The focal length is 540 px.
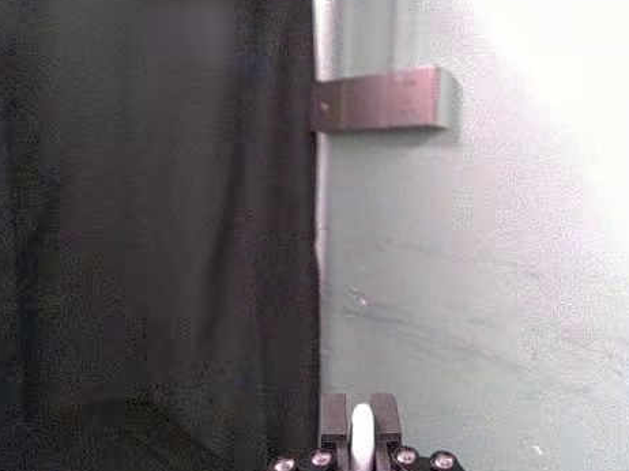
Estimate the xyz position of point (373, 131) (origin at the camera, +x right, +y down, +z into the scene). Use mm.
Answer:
(99, -174, 887)

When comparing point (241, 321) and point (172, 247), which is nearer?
point (172, 247)

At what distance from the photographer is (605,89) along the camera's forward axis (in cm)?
63.1

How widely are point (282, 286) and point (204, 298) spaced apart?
0.456 feet

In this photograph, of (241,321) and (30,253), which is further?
(241,321)

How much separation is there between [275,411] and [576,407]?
522 millimetres

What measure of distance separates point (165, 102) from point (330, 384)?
1.914ft

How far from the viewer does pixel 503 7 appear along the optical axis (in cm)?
70.9

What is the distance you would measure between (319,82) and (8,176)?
50.8 cm

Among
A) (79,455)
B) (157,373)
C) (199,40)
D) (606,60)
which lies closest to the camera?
(606,60)

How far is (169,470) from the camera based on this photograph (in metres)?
0.744

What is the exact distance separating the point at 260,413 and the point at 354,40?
2.268 ft

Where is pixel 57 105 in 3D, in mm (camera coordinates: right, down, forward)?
(-384, -195, 795)

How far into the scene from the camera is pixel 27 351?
0.844 meters

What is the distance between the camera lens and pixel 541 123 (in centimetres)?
69.0

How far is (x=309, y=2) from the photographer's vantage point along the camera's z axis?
36.49 inches

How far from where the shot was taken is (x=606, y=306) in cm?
65.4

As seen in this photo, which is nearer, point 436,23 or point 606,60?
point 606,60

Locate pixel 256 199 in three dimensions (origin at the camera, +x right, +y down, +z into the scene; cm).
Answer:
(-10.2, -6.5, 95.2)

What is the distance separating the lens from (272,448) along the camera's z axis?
100.7cm

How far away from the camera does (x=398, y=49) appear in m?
0.838

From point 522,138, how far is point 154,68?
0.571 metres

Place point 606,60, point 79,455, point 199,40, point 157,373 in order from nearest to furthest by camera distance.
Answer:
point 606,60, point 79,455, point 199,40, point 157,373
